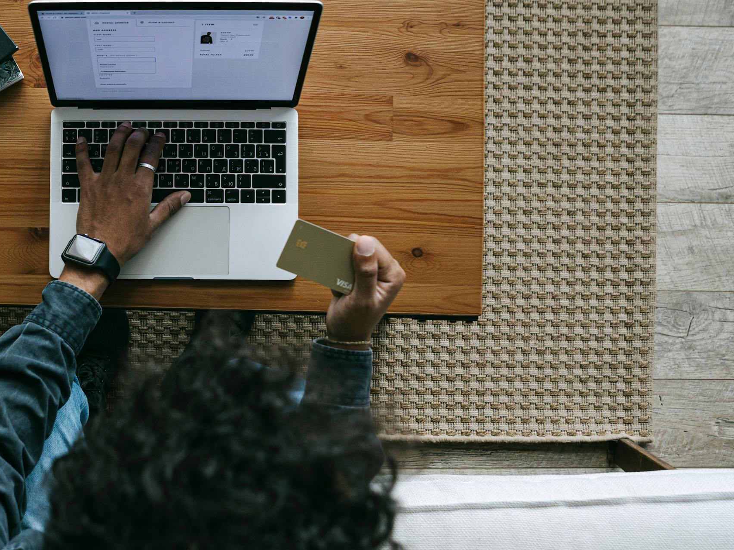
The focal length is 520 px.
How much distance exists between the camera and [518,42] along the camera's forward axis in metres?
1.16

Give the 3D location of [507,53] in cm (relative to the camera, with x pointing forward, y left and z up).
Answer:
(116, -32, 50)

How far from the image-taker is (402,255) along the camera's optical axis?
2.39 ft

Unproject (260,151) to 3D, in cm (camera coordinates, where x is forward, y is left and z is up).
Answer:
(71, 14, 17)

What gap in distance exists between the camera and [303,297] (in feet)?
2.37

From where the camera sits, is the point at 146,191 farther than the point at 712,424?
No

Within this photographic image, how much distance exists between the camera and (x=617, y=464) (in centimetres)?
115

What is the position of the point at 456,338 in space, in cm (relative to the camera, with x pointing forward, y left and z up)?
(115, -20, -14)

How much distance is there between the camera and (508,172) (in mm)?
1148

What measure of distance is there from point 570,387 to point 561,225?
14.2 inches

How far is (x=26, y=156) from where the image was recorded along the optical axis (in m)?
0.73

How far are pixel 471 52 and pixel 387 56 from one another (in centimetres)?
12

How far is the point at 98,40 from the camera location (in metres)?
0.62

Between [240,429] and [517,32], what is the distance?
1088mm

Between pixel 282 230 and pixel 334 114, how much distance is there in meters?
0.18

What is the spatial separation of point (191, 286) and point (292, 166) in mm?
213

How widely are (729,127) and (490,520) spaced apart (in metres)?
1.09

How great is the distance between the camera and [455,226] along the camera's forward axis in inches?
28.9

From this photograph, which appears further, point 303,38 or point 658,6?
point 658,6

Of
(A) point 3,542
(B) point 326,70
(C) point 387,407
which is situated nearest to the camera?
(A) point 3,542

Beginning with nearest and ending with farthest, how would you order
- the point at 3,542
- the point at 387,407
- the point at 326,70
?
1. the point at 3,542
2. the point at 326,70
3. the point at 387,407

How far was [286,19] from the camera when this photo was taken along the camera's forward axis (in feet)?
1.94

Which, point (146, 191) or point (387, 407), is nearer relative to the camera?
point (146, 191)
